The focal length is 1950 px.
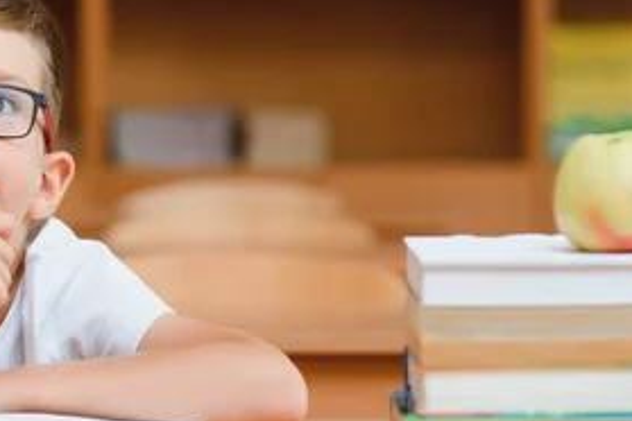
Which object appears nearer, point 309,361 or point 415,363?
point 415,363

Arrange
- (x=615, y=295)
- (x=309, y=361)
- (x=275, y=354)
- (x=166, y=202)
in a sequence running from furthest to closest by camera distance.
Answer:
(x=166, y=202)
(x=309, y=361)
(x=275, y=354)
(x=615, y=295)

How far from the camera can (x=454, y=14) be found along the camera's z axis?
4.99 m

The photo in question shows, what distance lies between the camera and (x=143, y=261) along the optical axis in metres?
2.68

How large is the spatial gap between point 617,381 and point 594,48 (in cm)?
349

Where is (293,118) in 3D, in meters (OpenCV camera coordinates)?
(-0.05, -0.22, 4.73)

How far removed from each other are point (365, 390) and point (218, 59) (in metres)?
2.67

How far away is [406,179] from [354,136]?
41 cm

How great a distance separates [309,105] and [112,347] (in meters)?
3.23

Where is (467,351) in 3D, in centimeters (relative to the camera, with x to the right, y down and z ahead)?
(10, 10, 134)

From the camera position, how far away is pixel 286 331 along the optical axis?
7.88 ft

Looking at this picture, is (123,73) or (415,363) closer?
(415,363)

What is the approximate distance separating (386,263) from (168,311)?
43.9 inches

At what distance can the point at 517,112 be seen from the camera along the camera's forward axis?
499cm

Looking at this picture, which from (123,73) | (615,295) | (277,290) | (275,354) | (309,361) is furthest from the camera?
(123,73)

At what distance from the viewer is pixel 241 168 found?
183 inches

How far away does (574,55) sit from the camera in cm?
476

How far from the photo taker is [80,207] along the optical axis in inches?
171

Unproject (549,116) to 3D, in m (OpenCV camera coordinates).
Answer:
(0.55, -0.22, 4.67)

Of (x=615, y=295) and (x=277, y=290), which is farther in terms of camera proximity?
(x=277, y=290)

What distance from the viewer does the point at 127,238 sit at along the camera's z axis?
324 centimetres

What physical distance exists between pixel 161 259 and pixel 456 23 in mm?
2402

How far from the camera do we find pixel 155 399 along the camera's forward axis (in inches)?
61.6
